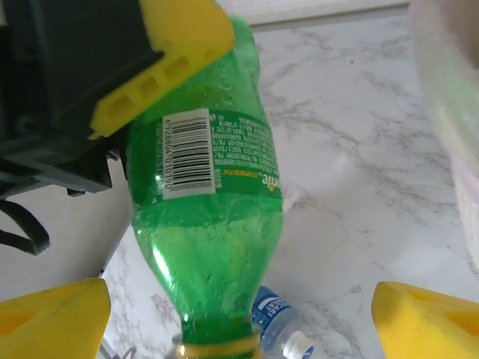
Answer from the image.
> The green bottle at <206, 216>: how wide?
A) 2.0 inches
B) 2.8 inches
A
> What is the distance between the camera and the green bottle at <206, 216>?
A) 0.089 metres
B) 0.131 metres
A
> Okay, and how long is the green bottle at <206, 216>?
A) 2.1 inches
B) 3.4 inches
B
